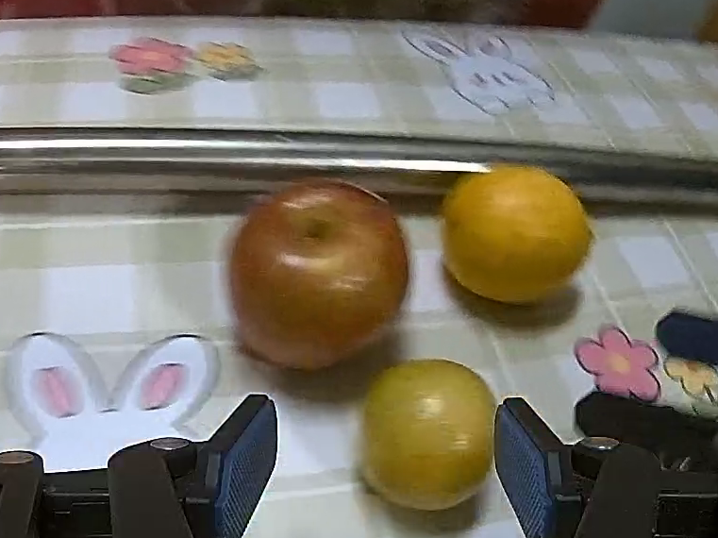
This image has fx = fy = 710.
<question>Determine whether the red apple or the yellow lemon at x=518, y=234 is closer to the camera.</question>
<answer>the red apple</answer>
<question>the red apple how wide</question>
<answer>approximately 5.8 centimeters</answer>
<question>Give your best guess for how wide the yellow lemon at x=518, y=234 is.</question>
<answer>approximately 6.1 centimeters</answer>
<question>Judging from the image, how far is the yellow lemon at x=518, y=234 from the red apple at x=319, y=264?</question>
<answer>approximately 8.5 centimeters</answer>
